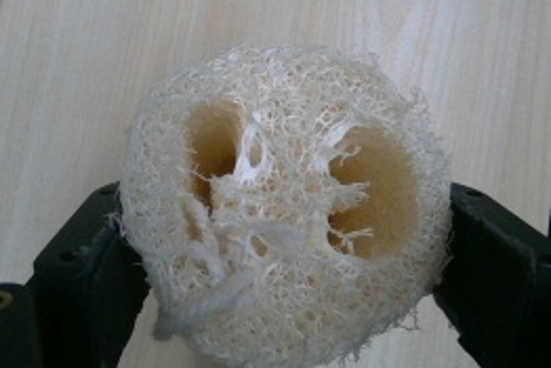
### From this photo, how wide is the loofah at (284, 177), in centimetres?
It measures about 5.7 cm.

